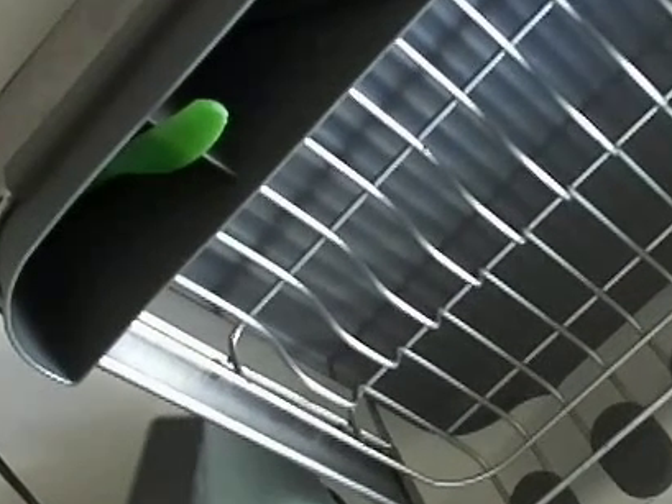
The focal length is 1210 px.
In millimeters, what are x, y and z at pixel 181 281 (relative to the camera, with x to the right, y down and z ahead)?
(-75, 15, 582)

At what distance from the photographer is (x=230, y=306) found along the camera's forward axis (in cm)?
60.1

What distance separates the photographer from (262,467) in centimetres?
63.2

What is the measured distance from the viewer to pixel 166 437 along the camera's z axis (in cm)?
14.7

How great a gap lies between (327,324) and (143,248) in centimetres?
19.8

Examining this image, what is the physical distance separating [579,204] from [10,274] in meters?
0.33

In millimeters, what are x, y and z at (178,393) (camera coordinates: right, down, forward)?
(-70, 63, 529)

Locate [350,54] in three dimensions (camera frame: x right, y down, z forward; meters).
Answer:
(0.005, -0.068, 0.422)

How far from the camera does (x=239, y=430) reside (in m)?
0.55

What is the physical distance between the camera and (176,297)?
1.948ft

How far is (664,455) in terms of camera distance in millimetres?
656

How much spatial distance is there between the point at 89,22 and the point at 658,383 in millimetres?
381

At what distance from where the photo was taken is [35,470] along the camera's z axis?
0.69m

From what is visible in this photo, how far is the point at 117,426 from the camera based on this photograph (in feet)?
2.25

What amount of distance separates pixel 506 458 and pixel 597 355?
80 mm

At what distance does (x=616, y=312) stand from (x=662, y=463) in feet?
0.30

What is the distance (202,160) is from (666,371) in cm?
33.6

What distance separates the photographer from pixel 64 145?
0.41m
